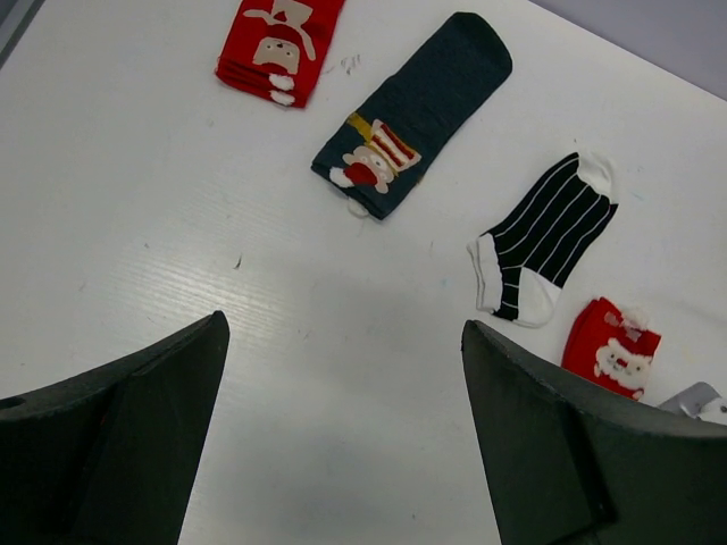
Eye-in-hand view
If this photo were printed on clear film and viewed from the front, would the black-and-white striped sock at pixel (526,256) be on the right or left of the navy fabric sock at pixel (382,152)?
a. left b. right
=> b
Of the black-and-white striped sock at pixel (526,256) or the navy fabric sock at pixel (382,152), which one would someone be wrong to call the one on the left in this photo?
a. the black-and-white striped sock b. the navy fabric sock
=> a
